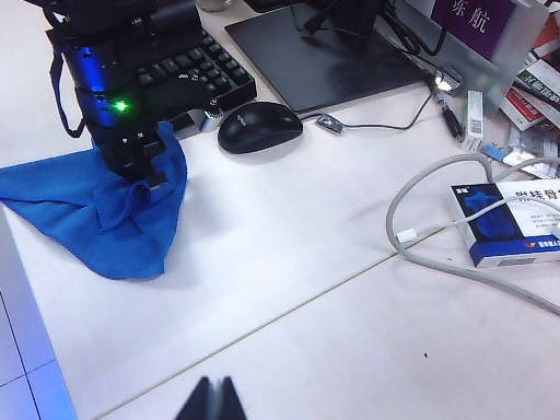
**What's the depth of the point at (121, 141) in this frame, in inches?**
18.5 in.

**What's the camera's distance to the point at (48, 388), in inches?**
44.0 in.

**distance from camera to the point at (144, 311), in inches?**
18.6 in.

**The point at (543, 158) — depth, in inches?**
24.7 in.

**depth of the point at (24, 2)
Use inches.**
30.2 in.

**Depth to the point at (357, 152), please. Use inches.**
24.6 in.

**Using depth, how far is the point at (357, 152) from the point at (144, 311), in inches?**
12.6 in.

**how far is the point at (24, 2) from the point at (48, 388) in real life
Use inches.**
32.1 in.

